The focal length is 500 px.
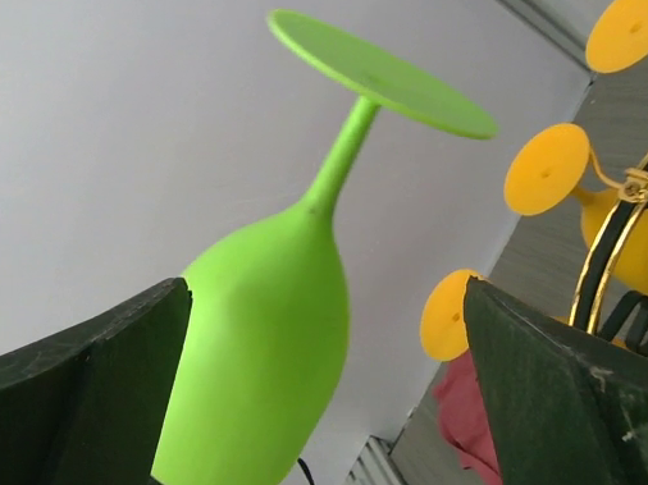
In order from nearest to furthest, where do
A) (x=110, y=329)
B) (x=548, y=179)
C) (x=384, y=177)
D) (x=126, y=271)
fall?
1. (x=110, y=329)
2. (x=548, y=179)
3. (x=126, y=271)
4. (x=384, y=177)

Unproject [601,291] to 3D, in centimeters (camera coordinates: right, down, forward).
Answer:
(15.3, 2.7, 27.4)

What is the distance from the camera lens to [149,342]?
0.389 feet

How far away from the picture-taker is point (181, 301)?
0.471 feet

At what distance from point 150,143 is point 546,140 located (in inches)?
19.35

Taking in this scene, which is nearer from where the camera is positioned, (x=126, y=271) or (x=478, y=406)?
(x=478, y=406)

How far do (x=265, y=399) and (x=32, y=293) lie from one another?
61.4 cm

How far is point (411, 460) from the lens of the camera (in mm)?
764

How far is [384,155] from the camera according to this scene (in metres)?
0.751

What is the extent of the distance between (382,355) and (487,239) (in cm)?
25.9

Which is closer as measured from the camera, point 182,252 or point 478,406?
point 478,406

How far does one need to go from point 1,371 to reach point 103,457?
0.090ft

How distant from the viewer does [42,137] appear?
0.626 metres

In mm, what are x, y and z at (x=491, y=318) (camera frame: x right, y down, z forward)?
(42, 19, 125)

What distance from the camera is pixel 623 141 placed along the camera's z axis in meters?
0.654

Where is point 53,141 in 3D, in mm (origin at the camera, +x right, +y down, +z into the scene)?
(-340, -127, 630)

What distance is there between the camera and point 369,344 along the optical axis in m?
0.828

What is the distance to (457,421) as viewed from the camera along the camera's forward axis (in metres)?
0.666

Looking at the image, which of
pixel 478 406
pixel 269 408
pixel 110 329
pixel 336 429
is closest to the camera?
pixel 110 329

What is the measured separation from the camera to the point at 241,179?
2.314ft

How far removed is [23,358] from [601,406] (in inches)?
3.71

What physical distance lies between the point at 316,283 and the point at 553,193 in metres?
0.245

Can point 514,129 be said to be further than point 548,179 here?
Yes
